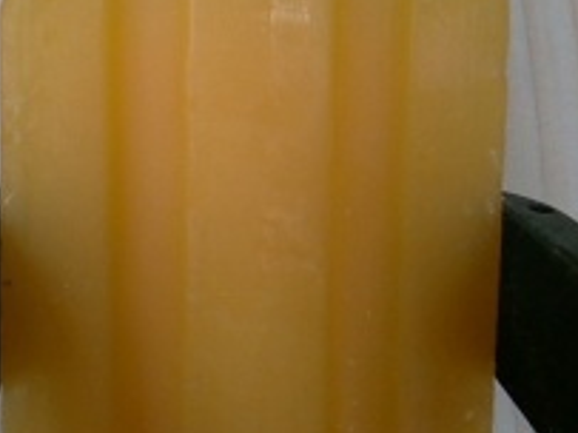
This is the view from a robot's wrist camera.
how far is it the ribbed yellow bar at (249, 186) to the surface at (172, 21)
2.2 cm.
At what distance from the camera does the ribbed yellow bar at (249, 186) appear?
7.6 cm.
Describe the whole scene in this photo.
The view is a close-up dominated by one object with a smooth, slightly translucent surface and vertical ridges and grooves. A dark piece, probably a gripper finger, sits against its right side. Behind it is a pale, whitish background.
For this image, determine the depth of the surface at (172, 21).
7.4 cm.
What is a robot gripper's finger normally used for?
It is normally used to grasp and hold objects.
I'm wondering how far the surface at (411, 160) is from the surface at (377, 72).
1.2 cm.
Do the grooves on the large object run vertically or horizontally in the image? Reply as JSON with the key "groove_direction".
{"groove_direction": "vertical"}
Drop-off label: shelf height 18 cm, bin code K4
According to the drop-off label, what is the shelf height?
The shelf height is 18 cm.
